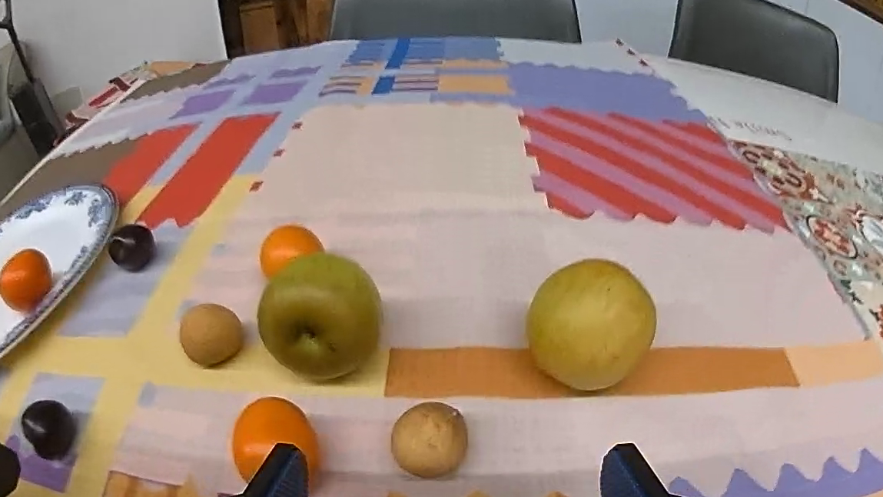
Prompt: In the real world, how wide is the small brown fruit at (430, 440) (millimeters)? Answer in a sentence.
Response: The small brown fruit at (430, 440) is roughly 26mm across.

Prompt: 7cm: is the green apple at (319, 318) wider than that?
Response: No

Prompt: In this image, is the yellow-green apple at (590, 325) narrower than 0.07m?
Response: Yes

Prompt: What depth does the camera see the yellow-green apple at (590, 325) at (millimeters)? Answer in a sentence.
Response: The yellow-green apple at (590, 325) has a depth from the camera of 161mm.

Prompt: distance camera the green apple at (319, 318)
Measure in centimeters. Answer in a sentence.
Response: The depth of the green apple at (319, 318) is 16.3cm.

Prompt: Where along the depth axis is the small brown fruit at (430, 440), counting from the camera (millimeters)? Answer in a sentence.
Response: Relative to the camera, the small brown fruit at (430, 440) sits at a depth of 147mm.

